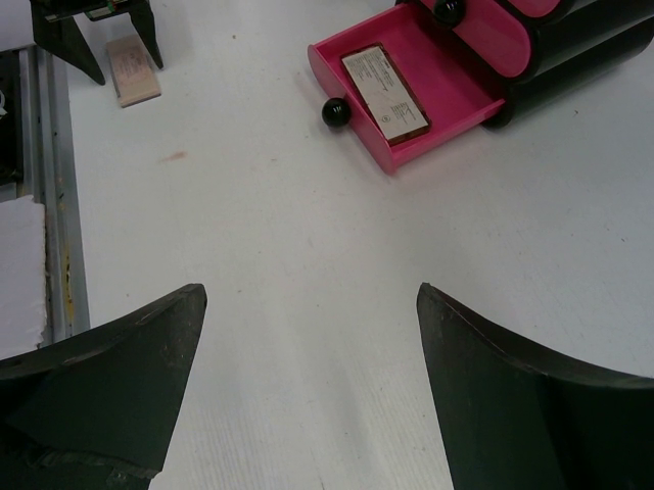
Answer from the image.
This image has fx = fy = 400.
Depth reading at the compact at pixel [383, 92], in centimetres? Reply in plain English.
42.0 centimeters.
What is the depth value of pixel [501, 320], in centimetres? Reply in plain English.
I'd say 34.1 centimeters.
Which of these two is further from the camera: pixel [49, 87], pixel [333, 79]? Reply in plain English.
Pixel [49, 87], it's more distant.
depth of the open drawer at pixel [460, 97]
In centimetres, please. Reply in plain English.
42.3 centimeters from the camera.
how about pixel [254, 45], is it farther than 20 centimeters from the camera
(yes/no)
Yes
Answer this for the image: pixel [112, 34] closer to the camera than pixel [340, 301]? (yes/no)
No
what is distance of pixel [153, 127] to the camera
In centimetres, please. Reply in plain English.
Looks like 44.2 centimeters.
